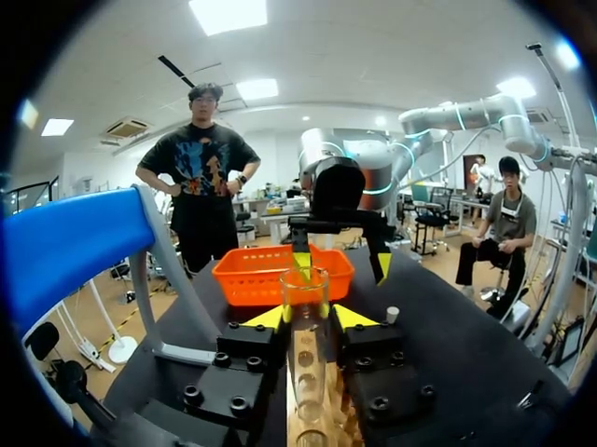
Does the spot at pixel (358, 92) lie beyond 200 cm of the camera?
Yes.

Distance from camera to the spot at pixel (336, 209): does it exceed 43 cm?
No.

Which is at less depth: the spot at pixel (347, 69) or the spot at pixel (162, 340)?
The spot at pixel (162, 340).

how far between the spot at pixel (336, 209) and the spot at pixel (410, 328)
24.8 cm.

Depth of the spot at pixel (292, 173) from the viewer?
490.8 cm.

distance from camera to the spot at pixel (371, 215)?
28.3 cm.

